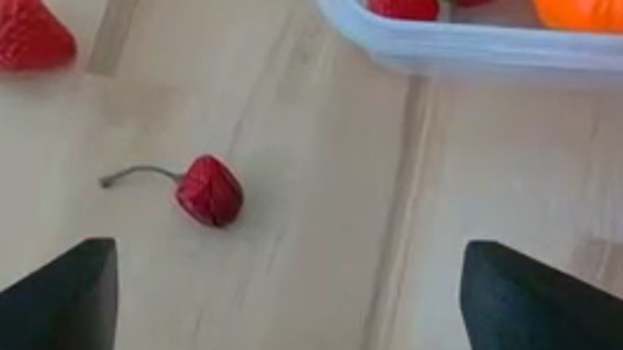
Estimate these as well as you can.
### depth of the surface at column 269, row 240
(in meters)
0.260

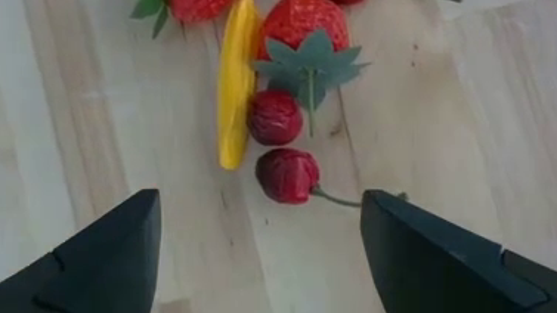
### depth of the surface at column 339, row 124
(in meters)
0.188

